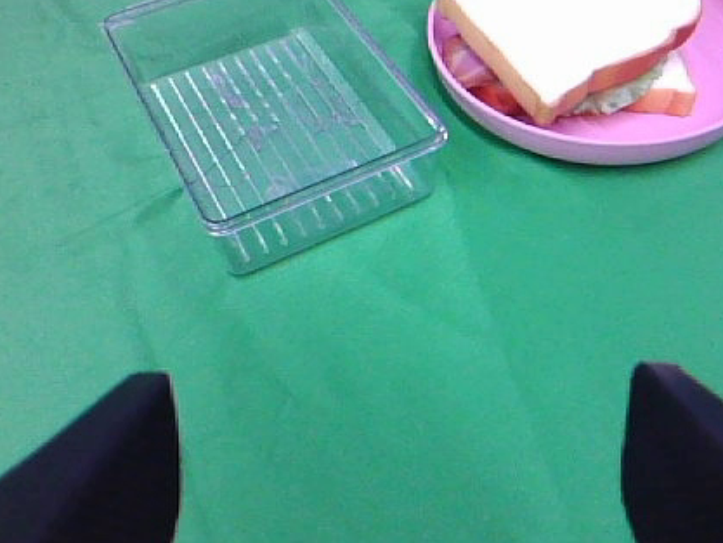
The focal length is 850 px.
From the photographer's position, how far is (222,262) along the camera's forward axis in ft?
1.496

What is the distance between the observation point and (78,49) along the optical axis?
0.570 metres

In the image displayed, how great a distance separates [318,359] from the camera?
419mm

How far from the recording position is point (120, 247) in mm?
467

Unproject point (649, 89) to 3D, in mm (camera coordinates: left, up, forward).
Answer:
(-168, 106, 487)

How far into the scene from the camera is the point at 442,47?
0.518 metres

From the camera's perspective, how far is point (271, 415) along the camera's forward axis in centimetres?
40.3

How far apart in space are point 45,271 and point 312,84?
0.637 ft

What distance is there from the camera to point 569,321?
0.423 metres

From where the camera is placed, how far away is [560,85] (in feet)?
1.503

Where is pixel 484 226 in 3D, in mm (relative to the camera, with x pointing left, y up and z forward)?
(-67, 24, 462)

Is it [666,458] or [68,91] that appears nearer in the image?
[666,458]

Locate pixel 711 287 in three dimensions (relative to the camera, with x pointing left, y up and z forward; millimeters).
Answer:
(-177, -8, 430)

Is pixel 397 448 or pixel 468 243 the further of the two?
pixel 468 243

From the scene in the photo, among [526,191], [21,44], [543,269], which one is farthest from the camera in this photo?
[21,44]

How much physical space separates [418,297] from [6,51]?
337mm

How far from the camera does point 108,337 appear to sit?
43.4cm

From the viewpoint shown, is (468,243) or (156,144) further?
(156,144)

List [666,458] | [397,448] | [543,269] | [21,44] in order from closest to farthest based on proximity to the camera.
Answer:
[666,458] → [397,448] → [543,269] → [21,44]

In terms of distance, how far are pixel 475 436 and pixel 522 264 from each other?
0.100 meters

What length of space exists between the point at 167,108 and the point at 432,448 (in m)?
0.275

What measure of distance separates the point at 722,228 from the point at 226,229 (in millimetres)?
261

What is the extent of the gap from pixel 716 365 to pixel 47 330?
1.068 feet
